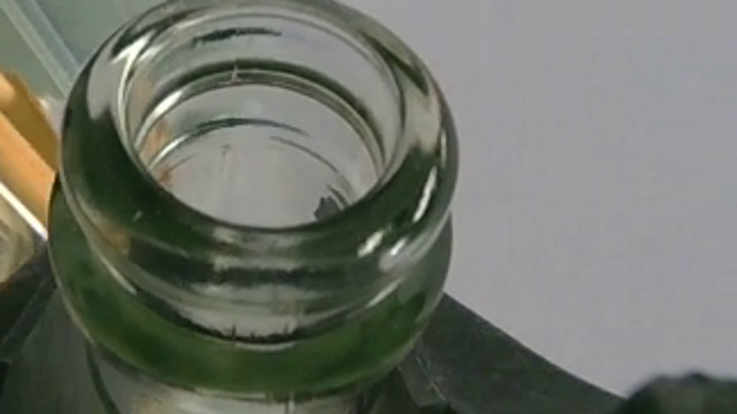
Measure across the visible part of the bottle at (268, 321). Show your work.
Actual span: about 3.9 cm
Edge pixels: (71, 321), (426, 321)
Span in the image = 426 - 71 = 355 px
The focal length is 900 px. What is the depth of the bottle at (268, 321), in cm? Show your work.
Depth = focal length * actual span / span in the image = 900 * 3.9 / 355 = 9.9 cm
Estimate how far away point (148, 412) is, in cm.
10.3
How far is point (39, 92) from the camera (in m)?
0.48
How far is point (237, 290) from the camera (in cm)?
9.2
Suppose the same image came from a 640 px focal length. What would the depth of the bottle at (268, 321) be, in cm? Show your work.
Depth = focal length * actual span / span in the image = 640 * 3.9 / 355 = 7.0 cm
